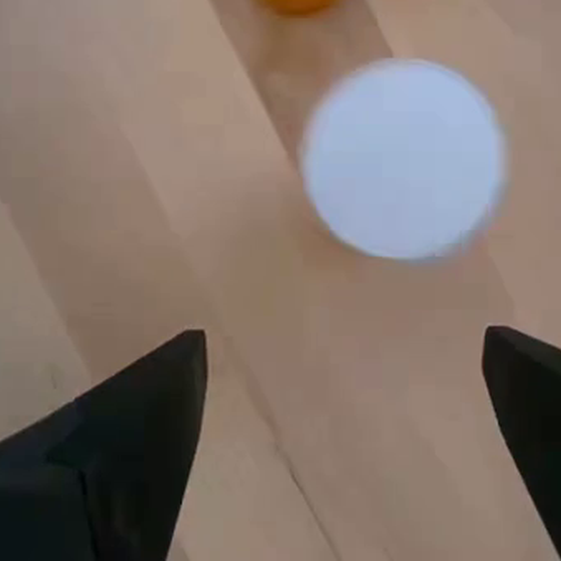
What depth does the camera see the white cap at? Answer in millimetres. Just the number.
128
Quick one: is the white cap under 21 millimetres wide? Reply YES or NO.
NO
